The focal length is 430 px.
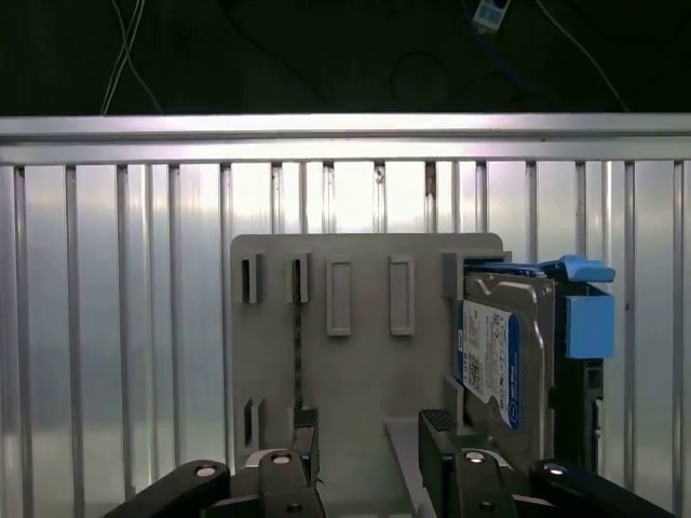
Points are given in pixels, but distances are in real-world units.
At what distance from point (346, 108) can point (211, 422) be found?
1000mm

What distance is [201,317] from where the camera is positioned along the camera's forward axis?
1.089ft

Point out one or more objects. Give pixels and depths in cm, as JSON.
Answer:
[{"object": "grey fixture", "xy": [367, 378], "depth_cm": 32.6}]

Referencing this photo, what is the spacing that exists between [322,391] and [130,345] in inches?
6.03

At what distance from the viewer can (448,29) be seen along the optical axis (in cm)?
115.3

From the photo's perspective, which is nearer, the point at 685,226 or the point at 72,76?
the point at 685,226

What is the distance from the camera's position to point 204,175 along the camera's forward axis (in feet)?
1.084

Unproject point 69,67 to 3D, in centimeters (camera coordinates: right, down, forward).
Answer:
(-74.5, -53.5, 115.5)

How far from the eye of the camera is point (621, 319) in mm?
338

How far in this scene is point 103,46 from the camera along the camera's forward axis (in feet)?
3.793

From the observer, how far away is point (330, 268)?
12.41 inches

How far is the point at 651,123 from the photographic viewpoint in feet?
1.091

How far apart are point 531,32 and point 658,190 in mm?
1035

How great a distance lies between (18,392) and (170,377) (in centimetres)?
11.8

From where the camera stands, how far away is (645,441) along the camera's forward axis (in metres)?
0.338

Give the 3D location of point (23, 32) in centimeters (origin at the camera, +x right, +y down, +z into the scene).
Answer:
(-86.9, -62.8, 115.3)

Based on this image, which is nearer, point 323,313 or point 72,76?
point 323,313
